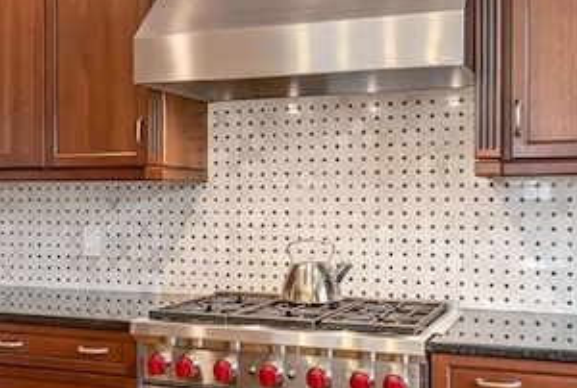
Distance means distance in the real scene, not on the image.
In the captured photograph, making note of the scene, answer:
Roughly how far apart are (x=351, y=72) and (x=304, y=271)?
698mm

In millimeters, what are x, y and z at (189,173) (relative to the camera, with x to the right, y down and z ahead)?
(-372, -75, 3289)

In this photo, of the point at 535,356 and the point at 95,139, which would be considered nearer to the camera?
the point at 535,356

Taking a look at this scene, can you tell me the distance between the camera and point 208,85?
9.99 ft

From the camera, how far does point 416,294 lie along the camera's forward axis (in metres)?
3.14

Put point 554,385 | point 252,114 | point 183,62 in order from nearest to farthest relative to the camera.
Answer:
point 554,385 < point 183,62 < point 252,114

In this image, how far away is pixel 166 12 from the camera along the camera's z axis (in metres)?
2.95

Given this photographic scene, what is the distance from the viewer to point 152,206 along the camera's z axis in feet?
11.6

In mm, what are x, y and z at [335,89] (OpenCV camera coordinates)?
(159, -361, 3115)

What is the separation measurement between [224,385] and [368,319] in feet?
1.55

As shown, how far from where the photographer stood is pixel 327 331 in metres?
2.54

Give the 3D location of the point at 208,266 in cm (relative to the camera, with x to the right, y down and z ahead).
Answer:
(-31, 28, 343)

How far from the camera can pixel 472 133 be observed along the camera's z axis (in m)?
3.08

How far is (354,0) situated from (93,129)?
109cm

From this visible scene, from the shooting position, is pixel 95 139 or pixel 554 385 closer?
pixel 554 385

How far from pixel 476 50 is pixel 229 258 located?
123 centimetres

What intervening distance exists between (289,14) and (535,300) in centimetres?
125

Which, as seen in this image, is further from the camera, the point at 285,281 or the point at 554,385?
the point at 285,281

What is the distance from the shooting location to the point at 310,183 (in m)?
3.28

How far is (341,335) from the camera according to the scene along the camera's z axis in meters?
2.49

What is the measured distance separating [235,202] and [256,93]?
444 millimetres

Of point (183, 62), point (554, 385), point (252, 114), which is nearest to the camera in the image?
point (554, 385)

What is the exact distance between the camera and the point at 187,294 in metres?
3.39
